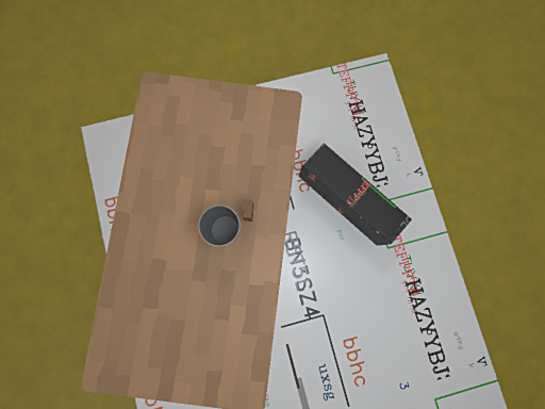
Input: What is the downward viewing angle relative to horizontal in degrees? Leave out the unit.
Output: 81
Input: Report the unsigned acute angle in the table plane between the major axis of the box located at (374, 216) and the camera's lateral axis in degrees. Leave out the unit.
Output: 42
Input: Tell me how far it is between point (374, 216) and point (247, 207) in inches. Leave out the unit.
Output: 8
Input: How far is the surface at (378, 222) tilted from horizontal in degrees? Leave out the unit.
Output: 1
